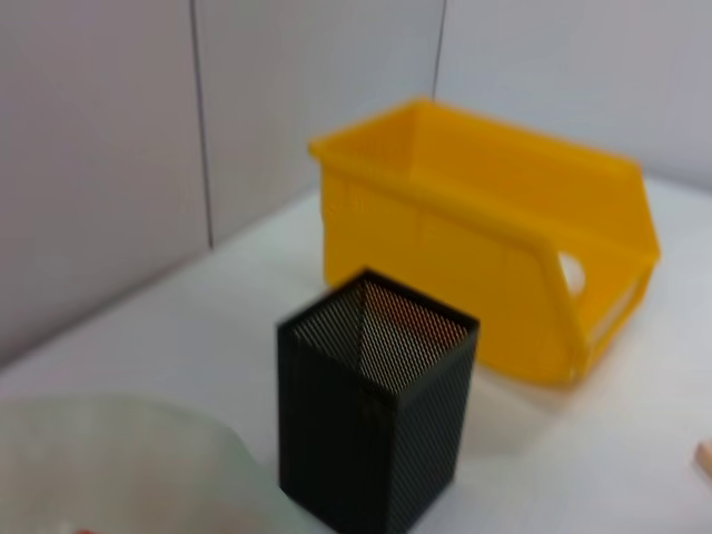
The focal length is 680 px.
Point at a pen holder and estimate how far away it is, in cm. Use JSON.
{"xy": [373, 417], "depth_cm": 29.8}
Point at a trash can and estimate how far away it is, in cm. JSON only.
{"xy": [350, 412], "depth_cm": 30.5}
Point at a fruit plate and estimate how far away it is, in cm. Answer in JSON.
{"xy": [122, 455], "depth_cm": 34.1}
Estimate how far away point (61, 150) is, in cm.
42.4
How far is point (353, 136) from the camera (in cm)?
49.5
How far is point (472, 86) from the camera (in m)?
0.824
